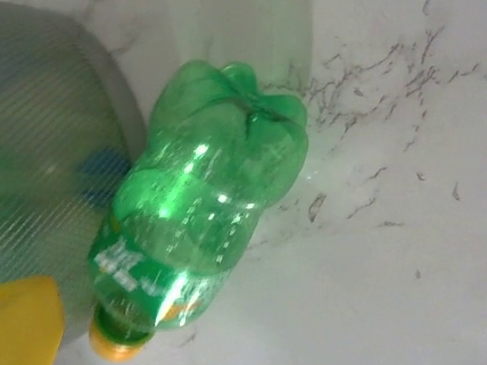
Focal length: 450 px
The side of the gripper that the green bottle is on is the left.
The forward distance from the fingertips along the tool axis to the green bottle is 67 mm.
